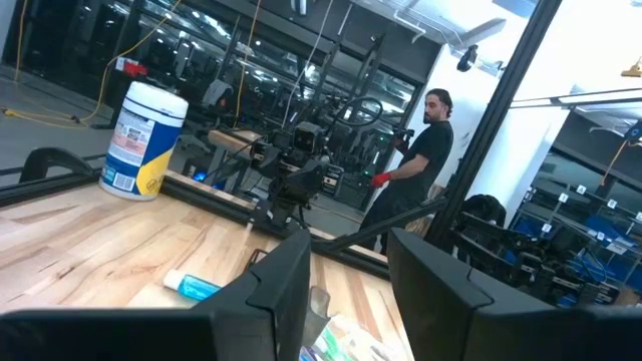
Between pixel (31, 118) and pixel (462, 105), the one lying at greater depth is pixel (462, 105).
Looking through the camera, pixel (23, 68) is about 14ft away.
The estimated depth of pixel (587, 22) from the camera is 9ft.
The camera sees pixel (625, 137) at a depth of 16ft.
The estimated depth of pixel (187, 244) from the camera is 2ft.
